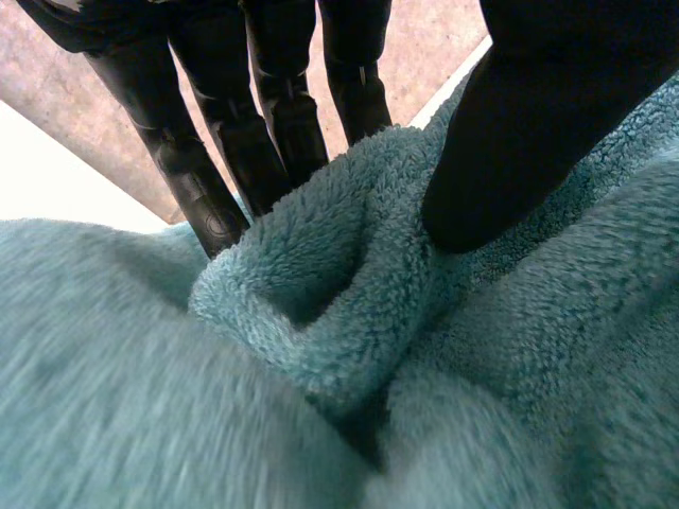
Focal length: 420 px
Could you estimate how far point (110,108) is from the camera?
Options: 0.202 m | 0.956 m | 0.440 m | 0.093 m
0.440 m
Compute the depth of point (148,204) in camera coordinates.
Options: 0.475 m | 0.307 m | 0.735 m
0.475 m
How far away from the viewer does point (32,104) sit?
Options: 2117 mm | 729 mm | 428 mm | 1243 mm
428 mm
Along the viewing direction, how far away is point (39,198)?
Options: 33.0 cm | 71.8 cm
33.0 cm
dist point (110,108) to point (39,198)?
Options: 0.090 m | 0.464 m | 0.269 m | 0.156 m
0.156 m
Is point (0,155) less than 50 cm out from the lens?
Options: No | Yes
Yes
